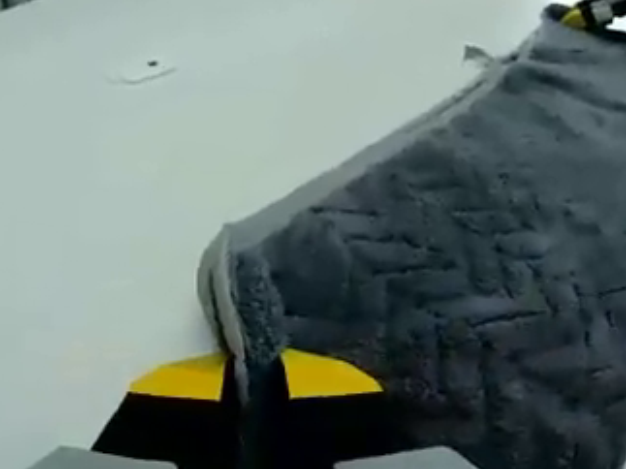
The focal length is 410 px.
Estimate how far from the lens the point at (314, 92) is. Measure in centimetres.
27.0 centimetres
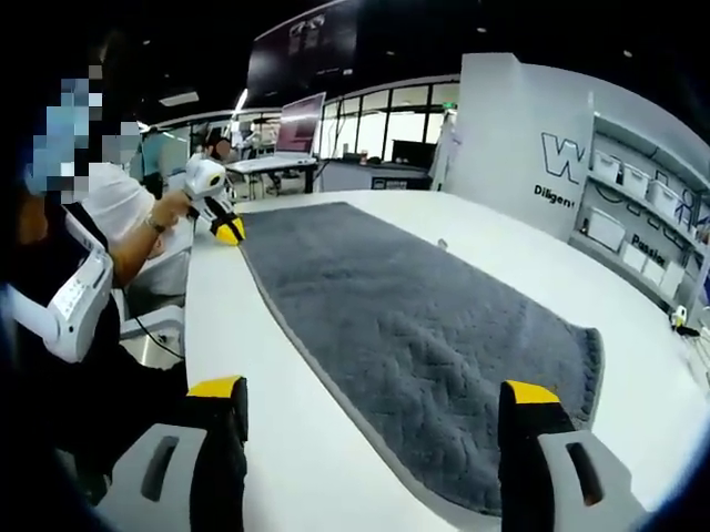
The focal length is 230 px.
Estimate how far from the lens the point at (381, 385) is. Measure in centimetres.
18.1 centimetres
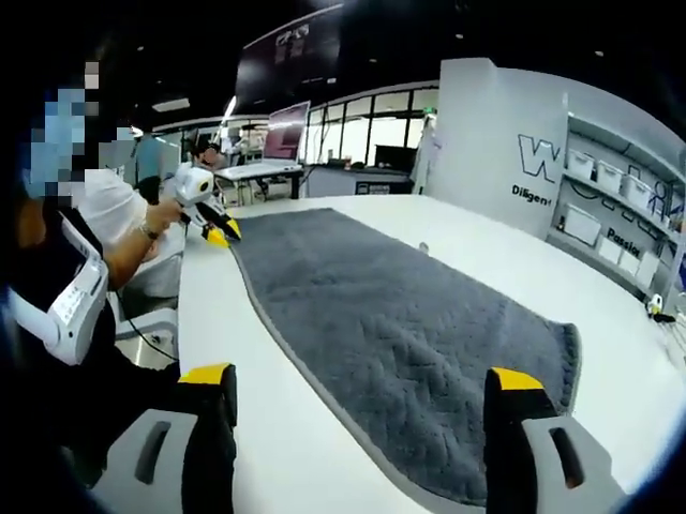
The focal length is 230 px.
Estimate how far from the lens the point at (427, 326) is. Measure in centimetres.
25.6 centimetres
